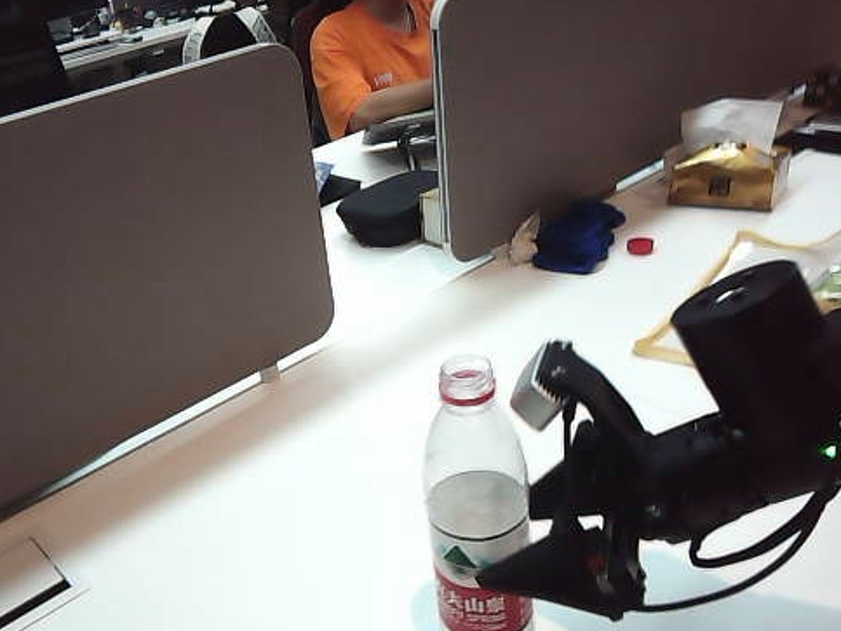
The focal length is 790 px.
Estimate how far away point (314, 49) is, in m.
1.944
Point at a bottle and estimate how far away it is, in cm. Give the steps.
Location: (476, 481)
Edge pixels: (428, 519), (526, 514)
Span in pixels = √((526 − 428)² + (519 − 514)²) = 98 px
True span ≈ 5.6 cm
Depth = focal length × true span / span in pixels = 790 × 5.6 / 98 = 45.1 cm
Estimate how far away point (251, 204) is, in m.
0.806
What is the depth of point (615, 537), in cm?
43.1
